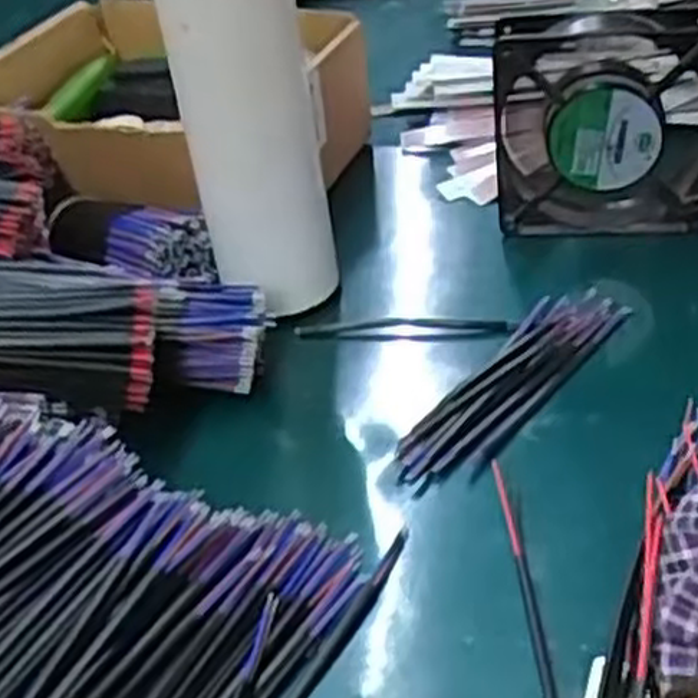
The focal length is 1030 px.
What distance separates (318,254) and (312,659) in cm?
24.4

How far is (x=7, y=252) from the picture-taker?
19.79 inches

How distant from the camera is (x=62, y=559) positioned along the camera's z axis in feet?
1.238

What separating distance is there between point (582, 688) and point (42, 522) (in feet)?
0.652

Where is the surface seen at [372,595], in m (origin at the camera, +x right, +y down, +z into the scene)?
(0.009, 0.091, 0.389)

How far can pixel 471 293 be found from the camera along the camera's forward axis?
545mm

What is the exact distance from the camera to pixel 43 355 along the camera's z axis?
437 millimetres

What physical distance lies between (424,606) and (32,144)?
35.9 centimetres

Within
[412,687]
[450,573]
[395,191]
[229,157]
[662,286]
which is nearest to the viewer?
[412,687]

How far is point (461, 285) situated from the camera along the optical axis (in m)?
0.554

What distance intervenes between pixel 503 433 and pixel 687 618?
0.530 feet

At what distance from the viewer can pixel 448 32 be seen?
0.891 metres

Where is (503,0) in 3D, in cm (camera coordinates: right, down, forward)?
(13.1, -29.6, 85.6)

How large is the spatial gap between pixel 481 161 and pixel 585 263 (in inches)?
4.49

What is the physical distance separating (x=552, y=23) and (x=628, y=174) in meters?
0.092

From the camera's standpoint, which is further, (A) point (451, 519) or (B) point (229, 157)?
(B) point (229, 157)

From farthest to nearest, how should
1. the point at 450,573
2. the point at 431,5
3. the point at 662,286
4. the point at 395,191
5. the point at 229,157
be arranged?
the point at 431,5, the point at 395,191, the point at 662,286, the point at 229,157, the point at 450,573

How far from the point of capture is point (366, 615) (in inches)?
15.09

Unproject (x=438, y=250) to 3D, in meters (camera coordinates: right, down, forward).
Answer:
(0.051, -0.056, 0.580)

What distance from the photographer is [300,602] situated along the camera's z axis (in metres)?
0.389

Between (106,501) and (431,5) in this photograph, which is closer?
(106,501)

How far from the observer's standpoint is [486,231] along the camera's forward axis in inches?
23.87

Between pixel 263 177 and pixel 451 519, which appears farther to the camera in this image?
pixel 263 177
